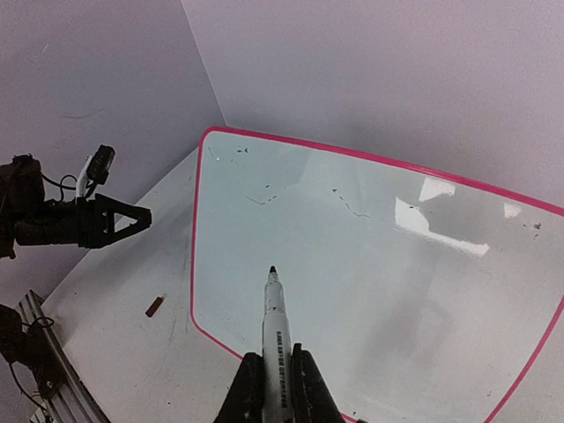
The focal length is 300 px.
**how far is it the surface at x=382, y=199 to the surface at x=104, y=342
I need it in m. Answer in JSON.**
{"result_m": 0.540}

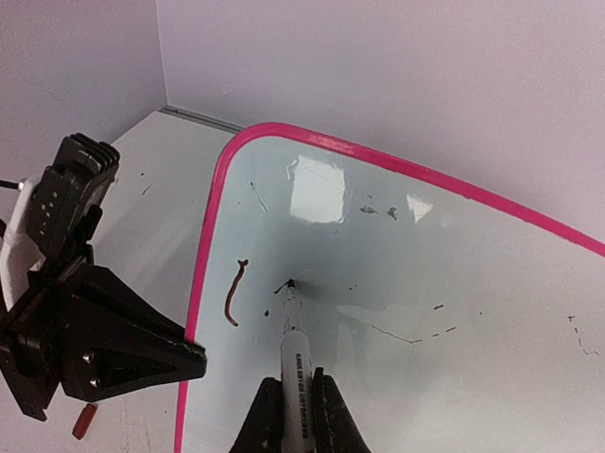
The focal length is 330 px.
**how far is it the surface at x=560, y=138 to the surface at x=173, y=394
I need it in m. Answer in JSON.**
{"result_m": 0.602}

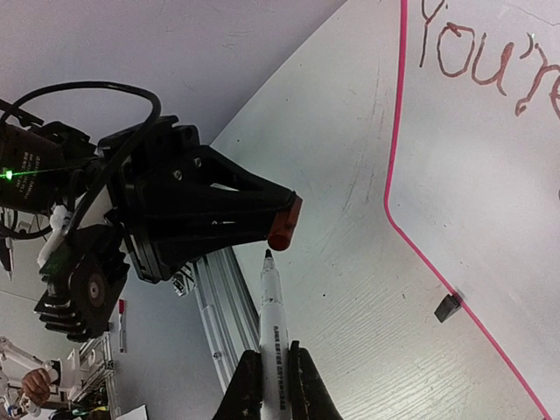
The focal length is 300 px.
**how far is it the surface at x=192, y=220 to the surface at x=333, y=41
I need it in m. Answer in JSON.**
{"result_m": 0.508}

